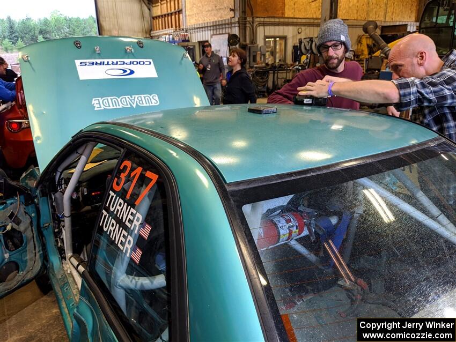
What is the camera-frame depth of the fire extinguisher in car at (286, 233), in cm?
94.5
